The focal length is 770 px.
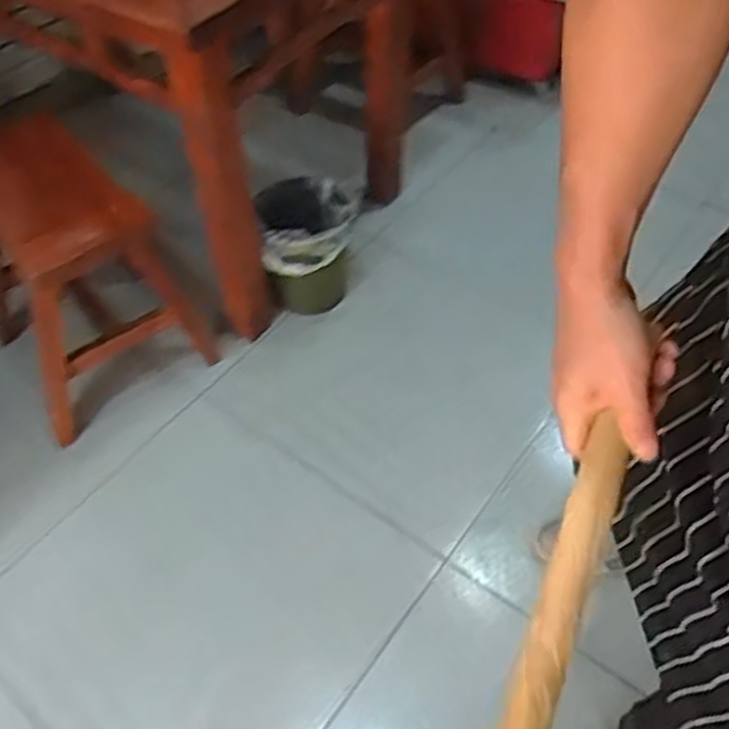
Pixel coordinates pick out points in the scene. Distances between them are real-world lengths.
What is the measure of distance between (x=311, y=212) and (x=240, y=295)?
23.8 centimetres

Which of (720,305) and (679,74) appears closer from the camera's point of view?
(679,74)

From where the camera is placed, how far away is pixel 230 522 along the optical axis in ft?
5.015

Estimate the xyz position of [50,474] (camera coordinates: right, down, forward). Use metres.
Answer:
(-0.616, 0.216, 1.490)

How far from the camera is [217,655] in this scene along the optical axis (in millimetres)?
1352

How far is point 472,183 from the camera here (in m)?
2.108

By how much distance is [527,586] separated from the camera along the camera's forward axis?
1425 mm

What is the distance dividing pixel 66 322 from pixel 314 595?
0.719 metres

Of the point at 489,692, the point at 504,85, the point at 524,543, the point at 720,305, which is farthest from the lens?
the point at 504,85

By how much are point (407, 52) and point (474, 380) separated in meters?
0.991

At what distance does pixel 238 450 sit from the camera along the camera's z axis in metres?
1.610

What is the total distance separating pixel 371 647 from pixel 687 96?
3.741ft

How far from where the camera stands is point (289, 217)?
62.95 inches

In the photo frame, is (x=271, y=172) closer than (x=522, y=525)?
No

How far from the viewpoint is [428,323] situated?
73.87 inches

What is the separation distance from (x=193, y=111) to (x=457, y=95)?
1259 millimetres

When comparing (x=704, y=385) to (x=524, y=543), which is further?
(x=524, y=543)

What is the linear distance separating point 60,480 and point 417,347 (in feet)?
2.778

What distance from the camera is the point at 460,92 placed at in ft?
7.522

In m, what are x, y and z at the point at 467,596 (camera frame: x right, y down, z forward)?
(0.180, 0.405, 1.394)

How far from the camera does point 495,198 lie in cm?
209.0

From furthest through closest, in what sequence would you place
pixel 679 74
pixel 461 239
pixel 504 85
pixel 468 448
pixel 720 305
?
1. pixel 504 85
2. pixel 461 239
3. pixel 468 448
4. pixel 720 305
5. pixel 679 74

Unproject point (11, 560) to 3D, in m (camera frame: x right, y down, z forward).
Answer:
(-0.636, 0.352, 1.375)
